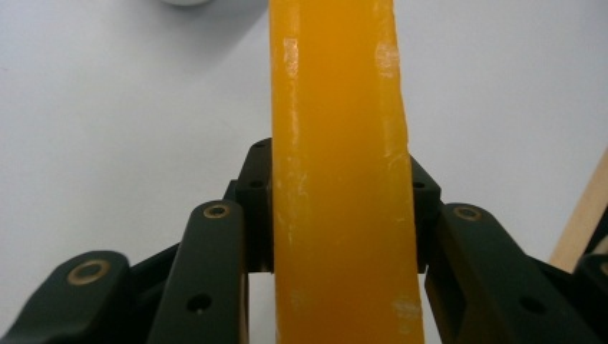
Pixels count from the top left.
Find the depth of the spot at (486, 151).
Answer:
about 21.0 cm
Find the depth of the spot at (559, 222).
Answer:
about 20.3 cm
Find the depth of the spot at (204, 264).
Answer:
about 6.0 cm
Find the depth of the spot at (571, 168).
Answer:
about 21.2 cm
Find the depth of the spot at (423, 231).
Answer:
about 8.2 cm
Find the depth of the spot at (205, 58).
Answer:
about 20.6 cm
